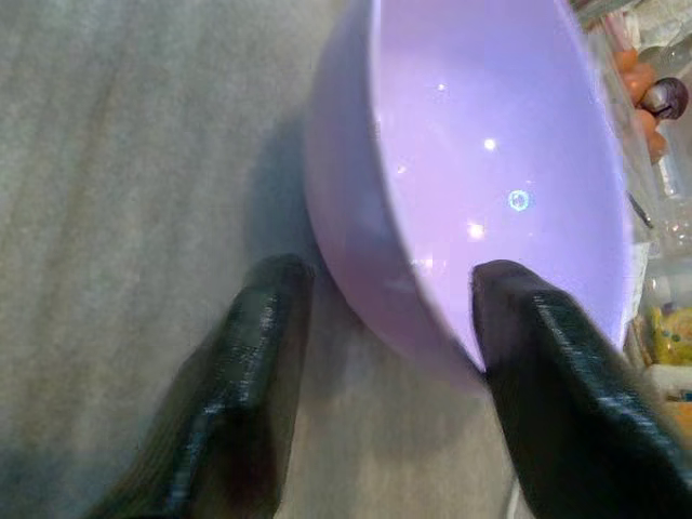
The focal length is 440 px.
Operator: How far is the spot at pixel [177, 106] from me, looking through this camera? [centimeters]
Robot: 11.5
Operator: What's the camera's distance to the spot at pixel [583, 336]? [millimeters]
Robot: 65
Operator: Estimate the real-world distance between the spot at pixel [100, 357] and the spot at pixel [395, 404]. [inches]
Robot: 3.7
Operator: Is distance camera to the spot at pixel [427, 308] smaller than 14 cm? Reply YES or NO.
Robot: YES
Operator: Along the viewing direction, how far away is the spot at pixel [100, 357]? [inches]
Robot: 3.5
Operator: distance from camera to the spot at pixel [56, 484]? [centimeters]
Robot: 7.9
